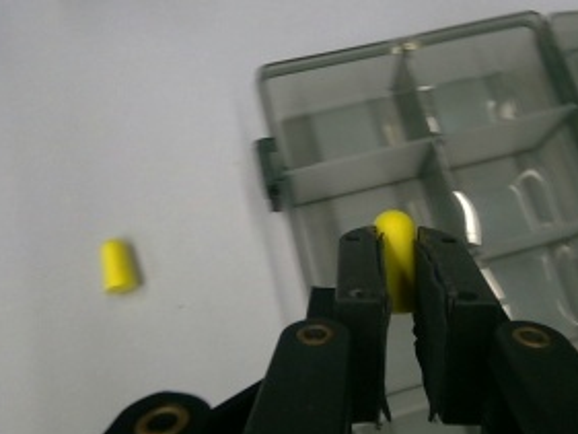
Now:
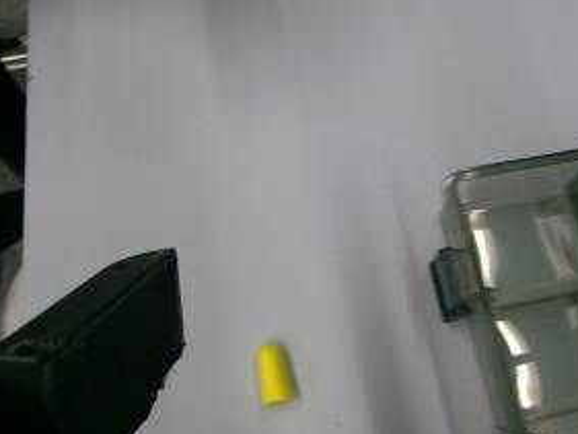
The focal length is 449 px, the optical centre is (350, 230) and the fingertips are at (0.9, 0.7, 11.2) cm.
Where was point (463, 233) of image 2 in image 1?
[269, 122]
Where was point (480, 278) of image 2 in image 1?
[282, 160]
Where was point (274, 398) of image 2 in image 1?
[116, 283]
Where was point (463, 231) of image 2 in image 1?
[269, 120]
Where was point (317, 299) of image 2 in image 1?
[160, 199]
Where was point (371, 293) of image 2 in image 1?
[210, 191]
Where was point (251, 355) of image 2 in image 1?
[96, 250]
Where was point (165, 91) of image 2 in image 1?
[9, 10]
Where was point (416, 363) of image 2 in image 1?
[250, 249]
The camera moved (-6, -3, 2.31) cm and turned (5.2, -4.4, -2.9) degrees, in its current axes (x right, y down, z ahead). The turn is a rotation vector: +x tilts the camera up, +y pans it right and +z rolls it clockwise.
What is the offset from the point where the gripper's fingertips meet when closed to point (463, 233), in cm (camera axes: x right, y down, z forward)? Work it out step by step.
In image 1: (269, 122)
Lens distortion: small
Corrected for the turn = (269, 122) rotated by (-5.2, 4.4, 2.9) degrees = (310, 162)
Disparity in x = 310 - 463 = -153 px
Pixels from centre = 310 - 350 = -40 px
Depth = (focal length · move right - pixels from centre · move ahead) / disparity = (449 · (-6) - (-40) · 2.31) / (-153) = (-2694 - (-92.4)) / (-153) = -2601.6 / (-153) = 17.0 cm
Right of the camera = (x - centre x) · depth / focal length = (463 - 350) · 17.0 / 449 = 4.3 cm
Down from the camera = (y - centre y) · depth / focal length = (233 - 230) · 17.0 / 449 = 0.1 cm
From the fingertips = (right, down, depth) - fingertips = (4.3, 0.1, 17.0) - (0.9, 0.7, 11.2) = (3.4, -0.6, 5.8) cm
Is that point where the fingertips would close? no
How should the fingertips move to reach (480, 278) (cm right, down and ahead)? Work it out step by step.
In image 1: (282, 160)
Lens distortion: small
Corrected for the turn = (282, 160) rotated by (-5.2, 4.4, 2.9) degrees = (320, 199)
Disparity in x = 320 - 480 = -160 px
Pixels from centre = 320 - 350 = -30 px
Depth = (focal length · move right - pixels from centre · move ahead) / disparity = (449 · (-6) - (-30) · 2.31) / (-160) = (-2694 - (-69.3)) / (-160) = -2624.7 / (-160) = 16.4 cm
Right of the camera = (x - centre x) · depth / focal length = (480 - 350) · 16.4 / 449 = 4.7 cm
Down from the camera = (y - centre y) · depth / focal length = (278 - 230) · 16.4 / 449 = 1.8 cm
From the fingertips = (right, down, depth) - fingertips = (4.7, 1.8, 16.4) - (0.9, 0.7, 11.2) = (3.8, 1.1, 5.2) cm
Is that point where the fingertips would close? no
